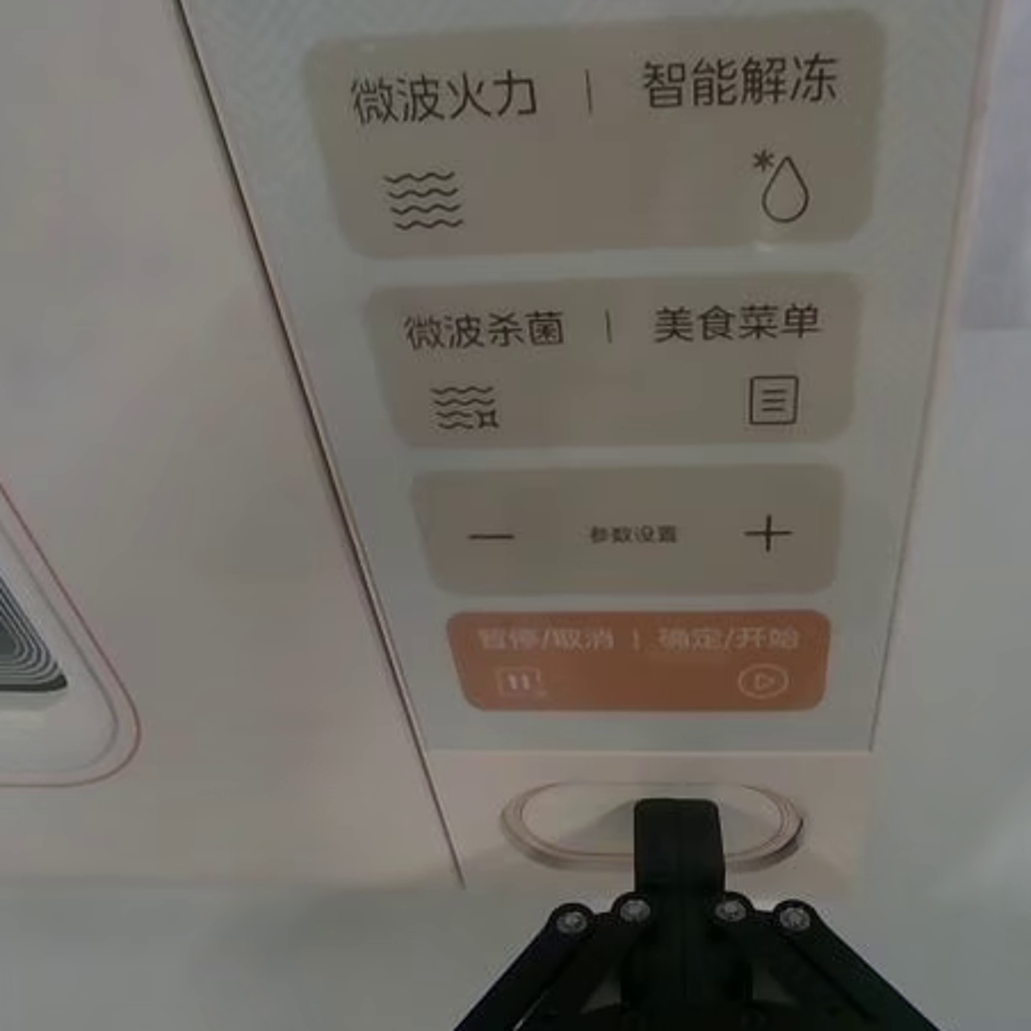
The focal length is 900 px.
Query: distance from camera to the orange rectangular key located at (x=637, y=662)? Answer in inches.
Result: roughly 5.5 in
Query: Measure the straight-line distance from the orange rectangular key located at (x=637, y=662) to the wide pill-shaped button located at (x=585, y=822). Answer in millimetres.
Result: roughly 46 mm
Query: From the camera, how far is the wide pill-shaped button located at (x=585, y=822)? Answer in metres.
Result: roughly 0.169 m
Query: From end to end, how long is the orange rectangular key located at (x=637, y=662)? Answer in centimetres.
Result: roughly 5.8 cm
